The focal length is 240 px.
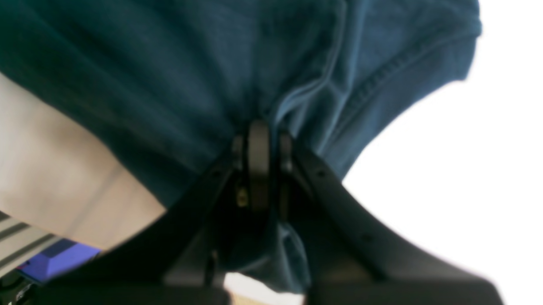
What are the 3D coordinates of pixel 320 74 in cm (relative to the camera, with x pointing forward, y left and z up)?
(11.2, -2.3, 3.6)

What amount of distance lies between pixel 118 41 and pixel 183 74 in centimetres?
3.2

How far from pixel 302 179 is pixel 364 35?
82mm

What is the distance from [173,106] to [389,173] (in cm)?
13.0

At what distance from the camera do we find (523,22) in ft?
0.44

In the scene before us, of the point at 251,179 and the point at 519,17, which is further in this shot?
the point at 519,17

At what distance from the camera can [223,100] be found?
4.64 inches

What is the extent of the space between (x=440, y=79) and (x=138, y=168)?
16.1cm

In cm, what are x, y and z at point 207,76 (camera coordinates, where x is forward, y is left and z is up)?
(11.5, 3.1, 3.6)

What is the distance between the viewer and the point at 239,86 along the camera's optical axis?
0.384 ft

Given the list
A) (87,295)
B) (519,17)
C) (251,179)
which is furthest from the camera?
(519,17)

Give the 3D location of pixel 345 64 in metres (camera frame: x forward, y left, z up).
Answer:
(0.115, -0.035, 0.042)

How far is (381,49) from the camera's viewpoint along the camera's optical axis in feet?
0.39

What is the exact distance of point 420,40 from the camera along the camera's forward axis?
0.12 m

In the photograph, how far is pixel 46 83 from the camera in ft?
0.37

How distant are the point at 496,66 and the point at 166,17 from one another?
18.1cm

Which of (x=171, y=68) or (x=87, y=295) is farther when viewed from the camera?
(x=171, y=68)

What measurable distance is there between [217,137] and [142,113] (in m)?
0.04

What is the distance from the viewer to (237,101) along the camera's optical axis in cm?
11.8

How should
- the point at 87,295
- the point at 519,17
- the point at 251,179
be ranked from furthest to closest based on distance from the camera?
the point at 519,17, the point at 251,179, the point at 87,295

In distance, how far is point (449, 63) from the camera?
123 millimetres

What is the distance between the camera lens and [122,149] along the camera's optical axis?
0.12m

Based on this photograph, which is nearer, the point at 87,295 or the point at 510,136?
the point at 87,295
